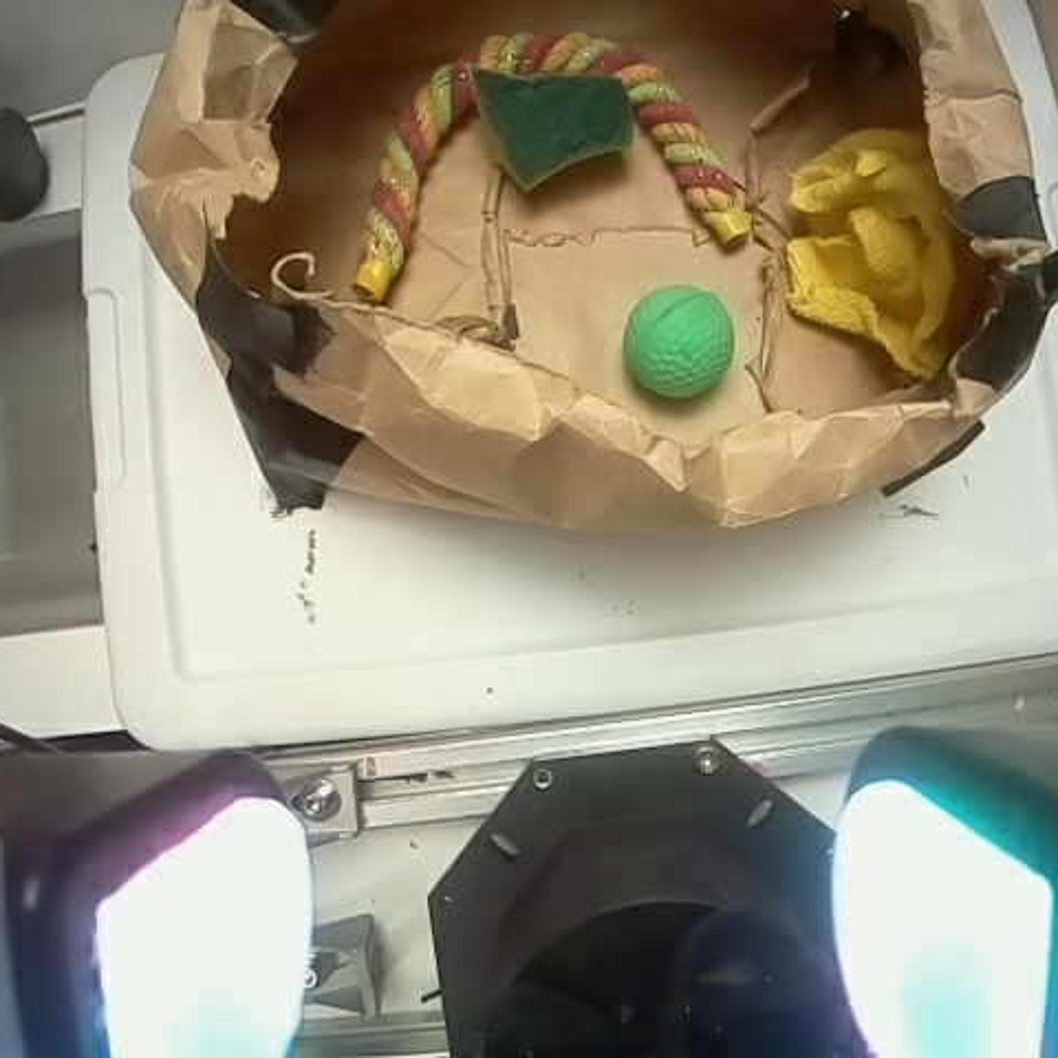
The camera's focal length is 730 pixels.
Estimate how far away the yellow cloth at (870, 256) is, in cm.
25.6
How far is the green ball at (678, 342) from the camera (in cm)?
25.9
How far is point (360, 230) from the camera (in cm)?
29.6
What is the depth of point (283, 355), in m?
0.200
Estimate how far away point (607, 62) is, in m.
0.282
